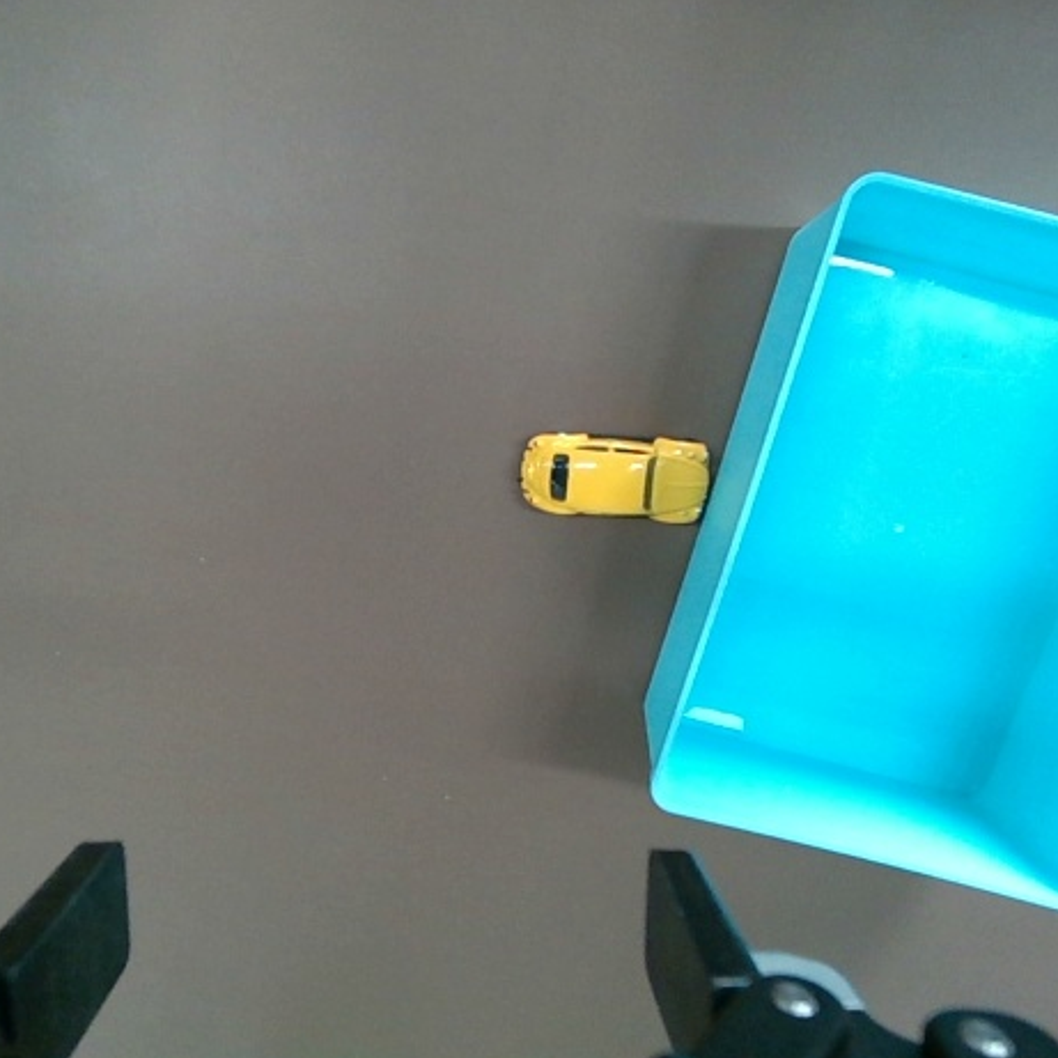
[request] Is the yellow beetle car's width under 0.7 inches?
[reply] No
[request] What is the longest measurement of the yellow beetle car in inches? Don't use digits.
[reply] Four inches
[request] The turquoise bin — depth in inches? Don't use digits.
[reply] Twenty-one inches
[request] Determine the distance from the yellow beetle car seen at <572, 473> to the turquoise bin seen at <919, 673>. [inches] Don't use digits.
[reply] Ten inches
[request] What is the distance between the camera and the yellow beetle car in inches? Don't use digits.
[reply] Twenty inches
